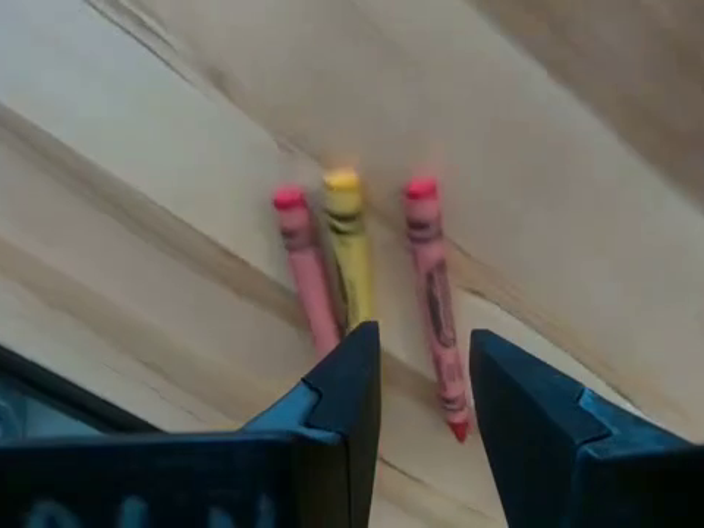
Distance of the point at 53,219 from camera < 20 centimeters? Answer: Yes
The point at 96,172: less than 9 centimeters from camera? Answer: No
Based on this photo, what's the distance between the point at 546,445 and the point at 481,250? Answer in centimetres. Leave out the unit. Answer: 6.4
